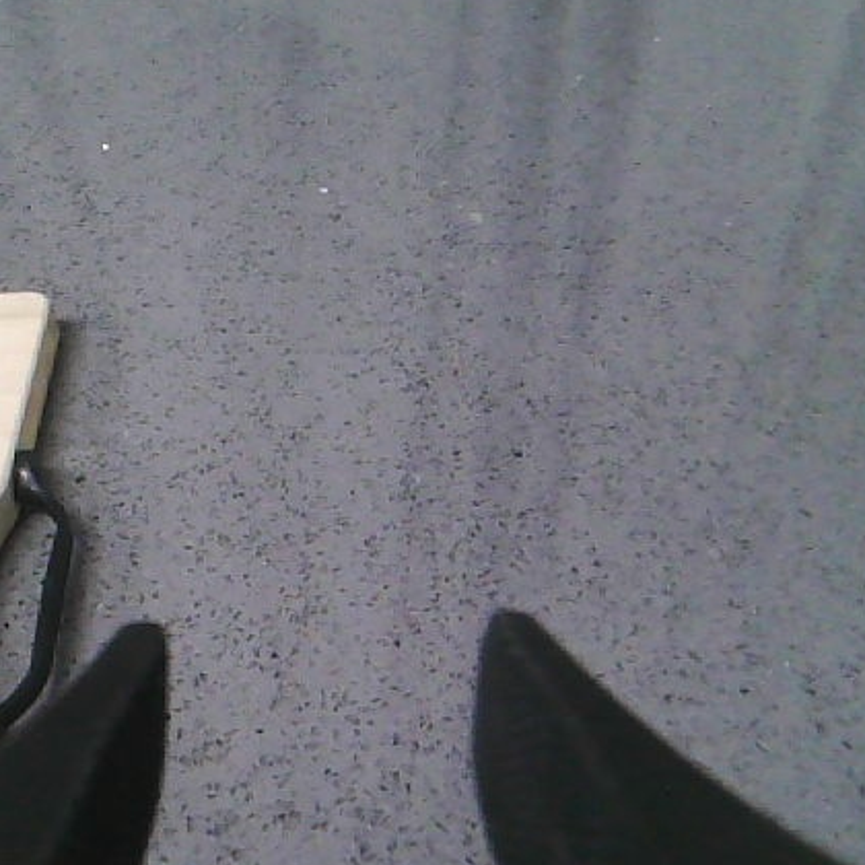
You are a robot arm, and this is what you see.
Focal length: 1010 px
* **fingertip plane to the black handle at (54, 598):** 15.5 centimetres
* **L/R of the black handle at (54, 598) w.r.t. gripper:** left
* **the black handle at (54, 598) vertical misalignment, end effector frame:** down 8.0 centimetres
